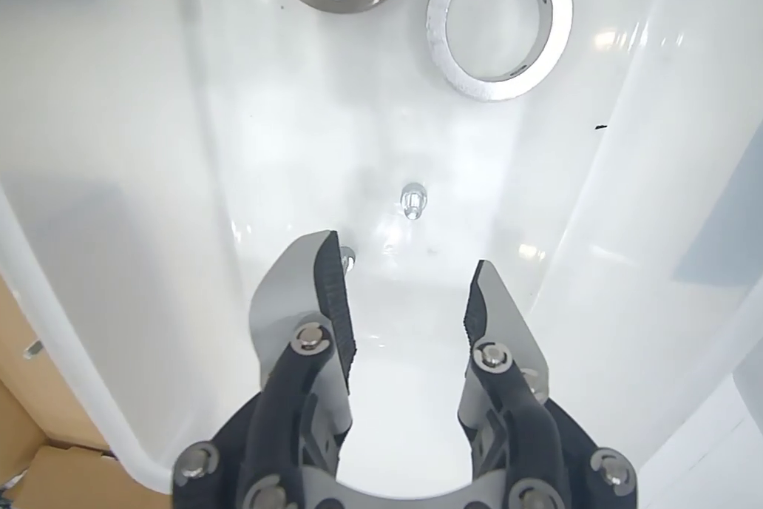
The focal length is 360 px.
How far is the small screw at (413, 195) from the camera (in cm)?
18.0
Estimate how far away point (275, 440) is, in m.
0.070
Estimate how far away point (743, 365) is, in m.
0.271
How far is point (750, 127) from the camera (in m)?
0.142
